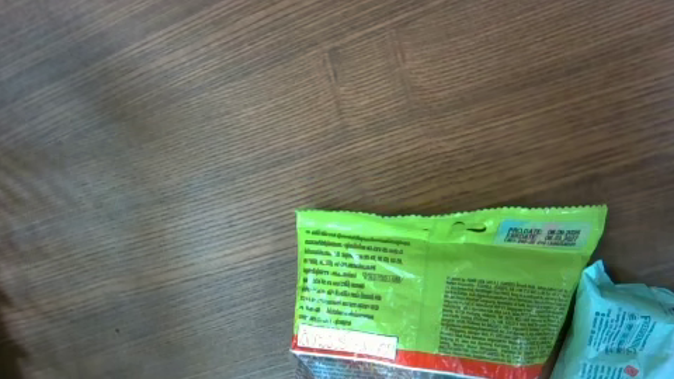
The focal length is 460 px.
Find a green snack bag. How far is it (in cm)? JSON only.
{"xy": [437, 292], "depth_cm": 22.0}
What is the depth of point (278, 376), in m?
0.27
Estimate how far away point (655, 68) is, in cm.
22.0
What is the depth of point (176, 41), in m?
0.25
